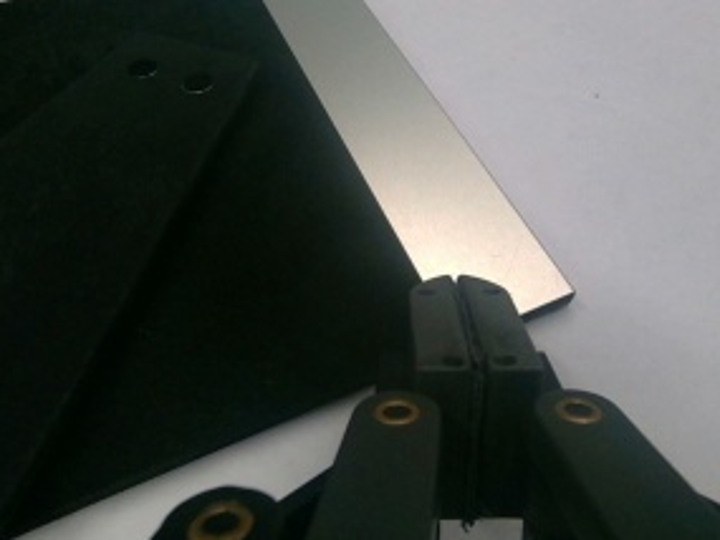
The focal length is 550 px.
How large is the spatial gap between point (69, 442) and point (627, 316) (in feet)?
0.352

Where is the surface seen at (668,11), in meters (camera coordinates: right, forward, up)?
(0.102, 0.174, 0.086)

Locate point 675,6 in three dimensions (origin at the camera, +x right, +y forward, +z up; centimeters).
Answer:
(10.5, 17.5, 8.8)

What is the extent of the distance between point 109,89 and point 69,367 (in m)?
0.080

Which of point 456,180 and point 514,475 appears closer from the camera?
point 514,475

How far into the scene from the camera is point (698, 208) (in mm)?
130

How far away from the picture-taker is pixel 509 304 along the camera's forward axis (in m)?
0.086

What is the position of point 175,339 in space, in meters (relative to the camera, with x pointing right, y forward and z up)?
(-0.031, 0.095, -0.012)

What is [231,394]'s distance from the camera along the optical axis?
90 millimetres

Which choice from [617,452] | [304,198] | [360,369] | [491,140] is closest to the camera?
[617,452]

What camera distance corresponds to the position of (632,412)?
103mm

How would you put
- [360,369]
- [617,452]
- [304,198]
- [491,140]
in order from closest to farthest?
[617,452]
[360,369]
[304,198]
[491,140]

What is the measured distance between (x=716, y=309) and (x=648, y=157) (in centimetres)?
4.6

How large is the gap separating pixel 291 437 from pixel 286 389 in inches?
0.44

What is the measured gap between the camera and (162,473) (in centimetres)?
9.8

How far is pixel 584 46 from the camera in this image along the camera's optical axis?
0.165 metres

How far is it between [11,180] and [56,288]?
0.104ft

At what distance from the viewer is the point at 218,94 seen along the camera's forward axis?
0.142m

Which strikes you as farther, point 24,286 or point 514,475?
point 24,286

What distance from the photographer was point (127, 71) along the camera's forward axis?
149 mm

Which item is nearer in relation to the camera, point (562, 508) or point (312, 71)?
point (562, 508)

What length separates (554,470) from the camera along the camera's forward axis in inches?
2.33
